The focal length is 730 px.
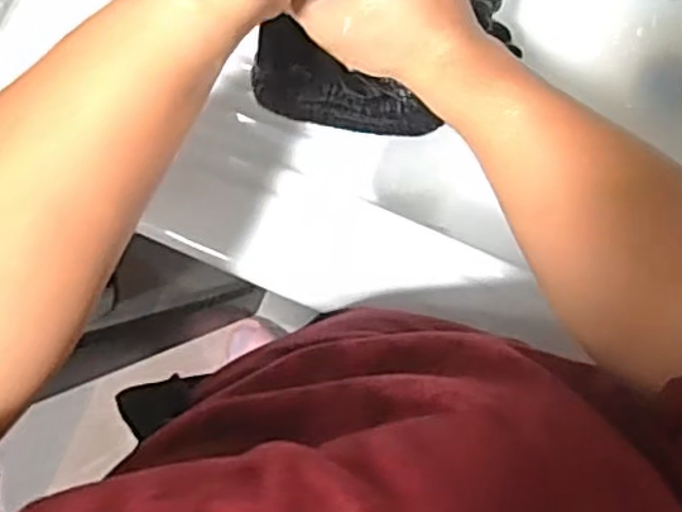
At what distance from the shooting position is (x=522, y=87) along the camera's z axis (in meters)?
0.33

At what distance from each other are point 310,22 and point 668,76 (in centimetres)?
37.1

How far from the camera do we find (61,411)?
69.7cm

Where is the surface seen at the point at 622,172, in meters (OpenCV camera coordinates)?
(0.123, -0.036, 0.300)

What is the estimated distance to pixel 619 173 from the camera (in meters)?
0.30

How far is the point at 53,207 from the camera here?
0.28 meters

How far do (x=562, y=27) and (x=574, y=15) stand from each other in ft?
0.05

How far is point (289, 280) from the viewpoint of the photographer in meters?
0.50

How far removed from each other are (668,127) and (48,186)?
499mm

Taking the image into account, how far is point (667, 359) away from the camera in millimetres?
288

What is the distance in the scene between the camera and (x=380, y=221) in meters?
0.51

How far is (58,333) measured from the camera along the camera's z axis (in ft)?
0.97

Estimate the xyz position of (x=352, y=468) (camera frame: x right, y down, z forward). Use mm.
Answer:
(7, 61, 239)

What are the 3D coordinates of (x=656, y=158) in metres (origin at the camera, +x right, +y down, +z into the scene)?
(0.143, -0.043, 0.308)

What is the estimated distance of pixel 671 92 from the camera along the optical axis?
0.57m

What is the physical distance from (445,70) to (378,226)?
18.3cm
